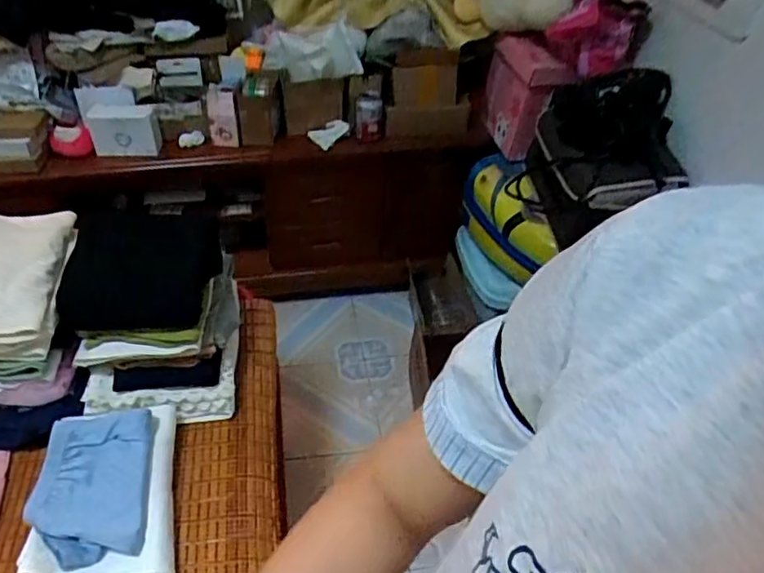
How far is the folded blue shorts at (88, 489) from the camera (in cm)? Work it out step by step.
Endpoints: (86, 417), (86, 567)
Actual span ≈ 21.3 cm
Apparent span = 567 − 417 = 150 px
Focal length ≈ 620 px
Distance from the camera = focal length × actual span / apparent span = 620 × 21.3 / 150 = 88.0 cm
